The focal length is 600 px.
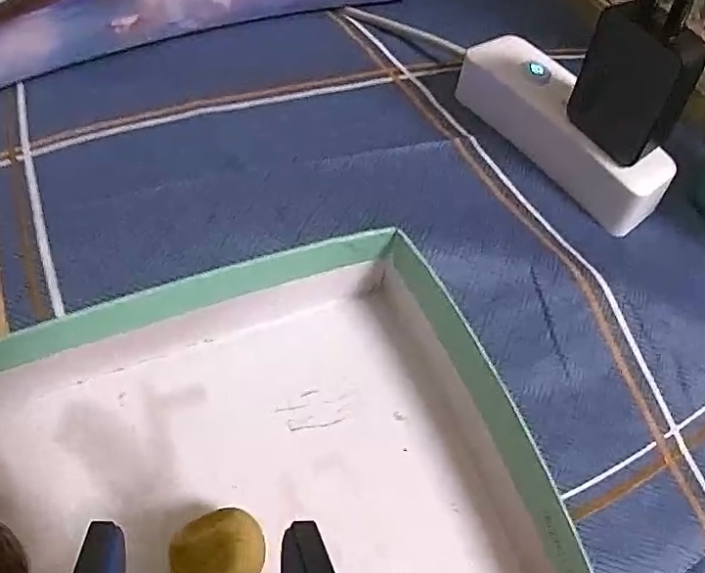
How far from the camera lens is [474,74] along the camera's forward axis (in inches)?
11.54

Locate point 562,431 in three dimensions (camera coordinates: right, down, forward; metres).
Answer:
(0.076, 0.047, 0.200)

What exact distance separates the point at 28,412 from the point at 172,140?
141 millimetres

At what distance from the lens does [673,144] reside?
12.87 inches

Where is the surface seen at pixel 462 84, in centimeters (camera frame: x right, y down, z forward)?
(6.2, -10.7, 30.3)

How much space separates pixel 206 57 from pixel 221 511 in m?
0.250

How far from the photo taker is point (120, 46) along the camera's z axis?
1.002 ft

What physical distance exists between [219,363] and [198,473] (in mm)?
39

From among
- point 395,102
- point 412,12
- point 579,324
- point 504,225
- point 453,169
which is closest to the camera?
point 579,324

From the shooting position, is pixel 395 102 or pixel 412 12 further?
pixel 412 12

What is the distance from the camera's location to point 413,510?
17.3cm

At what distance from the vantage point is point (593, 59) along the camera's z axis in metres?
0.233

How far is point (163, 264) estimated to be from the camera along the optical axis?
0.212 m

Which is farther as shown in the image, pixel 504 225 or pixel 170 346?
pixel 504 225

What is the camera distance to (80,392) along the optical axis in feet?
0.590

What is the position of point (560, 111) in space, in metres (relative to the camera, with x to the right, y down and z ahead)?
(0.103, -0.085, 0.270)

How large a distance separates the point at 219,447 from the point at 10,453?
0.228 ft

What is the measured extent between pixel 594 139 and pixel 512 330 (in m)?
0.108

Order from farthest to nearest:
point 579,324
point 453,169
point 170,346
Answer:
point 453,169 → point 579,324 → point 170,346

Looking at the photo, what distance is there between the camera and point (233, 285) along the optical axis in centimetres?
18.8

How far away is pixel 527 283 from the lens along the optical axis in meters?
0.231

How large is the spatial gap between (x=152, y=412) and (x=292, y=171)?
0.403ft

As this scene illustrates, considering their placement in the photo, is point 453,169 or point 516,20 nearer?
point 453,169
